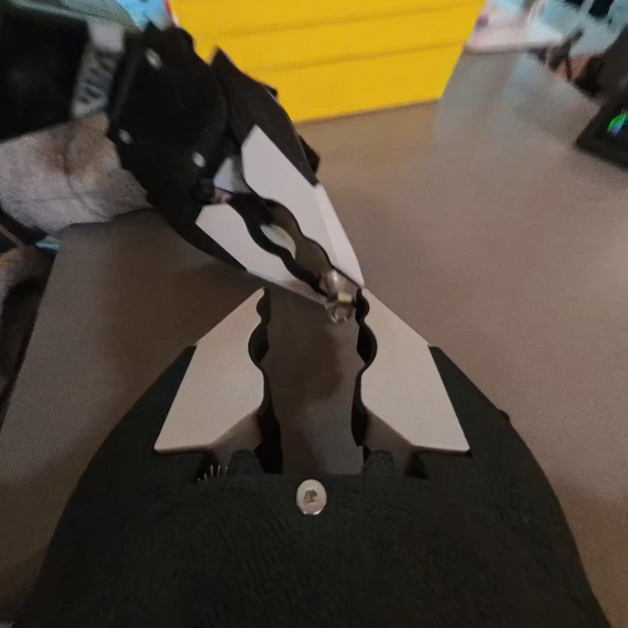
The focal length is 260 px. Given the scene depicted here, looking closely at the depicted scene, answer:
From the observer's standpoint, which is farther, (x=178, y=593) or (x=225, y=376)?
(x=225, y=376)

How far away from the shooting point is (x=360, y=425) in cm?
7.3

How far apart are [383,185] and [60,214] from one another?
0.27 meters

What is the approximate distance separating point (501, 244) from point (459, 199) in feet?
0.19

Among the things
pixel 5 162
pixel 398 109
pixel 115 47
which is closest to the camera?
pixel 115 47

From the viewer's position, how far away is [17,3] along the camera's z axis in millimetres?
68

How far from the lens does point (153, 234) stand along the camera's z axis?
0.22 meters

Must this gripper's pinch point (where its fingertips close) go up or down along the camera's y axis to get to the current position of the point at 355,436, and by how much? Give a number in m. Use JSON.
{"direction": "down", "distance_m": 0.050}

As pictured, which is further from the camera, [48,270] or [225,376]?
[48,270]

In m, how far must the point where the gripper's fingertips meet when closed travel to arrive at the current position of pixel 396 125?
0.26

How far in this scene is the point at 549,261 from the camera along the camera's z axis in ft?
0.68

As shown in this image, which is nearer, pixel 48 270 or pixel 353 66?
pixel 48 270

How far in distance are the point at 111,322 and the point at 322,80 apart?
29.2 centimetres

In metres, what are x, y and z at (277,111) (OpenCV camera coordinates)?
(-0.018, -0.099, 0.128)

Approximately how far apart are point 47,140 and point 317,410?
0.26 m

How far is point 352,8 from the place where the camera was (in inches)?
8.68

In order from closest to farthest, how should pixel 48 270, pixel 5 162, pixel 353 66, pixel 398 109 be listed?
pixel 5 162 → pixel 48 270 → pixel 353 66 → pixel 398 109

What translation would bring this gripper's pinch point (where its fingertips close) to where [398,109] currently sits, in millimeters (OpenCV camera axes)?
(100, -228, 157)

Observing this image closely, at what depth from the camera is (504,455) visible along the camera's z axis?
0.198 ft

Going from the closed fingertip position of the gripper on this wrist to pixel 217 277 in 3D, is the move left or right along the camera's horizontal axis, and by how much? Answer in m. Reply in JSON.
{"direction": "left", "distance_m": 0.073}

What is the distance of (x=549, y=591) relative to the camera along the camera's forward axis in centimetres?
4.1

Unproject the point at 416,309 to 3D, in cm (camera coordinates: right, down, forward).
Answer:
(7.3, -0.3, 18.8)

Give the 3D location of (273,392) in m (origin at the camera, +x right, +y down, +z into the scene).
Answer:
(-0.024, 0.047, 0.159)

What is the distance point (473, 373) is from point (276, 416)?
0.409 ft

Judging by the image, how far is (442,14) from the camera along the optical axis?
24.4 centimetres

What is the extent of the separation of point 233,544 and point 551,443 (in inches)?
7.19

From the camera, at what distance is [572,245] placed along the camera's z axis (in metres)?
0.22
